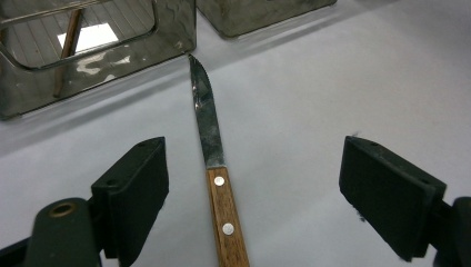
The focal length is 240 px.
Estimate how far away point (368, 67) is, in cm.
22.2
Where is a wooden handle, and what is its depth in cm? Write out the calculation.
Position in the image: (228, 230)
Edge pixels: (214, 220), (237, 216)
Size in the image = √((237 - 214)² + (220 - 216)²) = 23 px
Physical size ≈ 1.3 cm
Depth = focal length × physical size / size in the image = 240 × 1.3 / 23 = 13.6 cm
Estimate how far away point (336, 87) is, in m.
0.204
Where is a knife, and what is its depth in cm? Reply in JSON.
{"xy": [224, 209], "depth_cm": 13.4}
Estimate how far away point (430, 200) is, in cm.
6.3
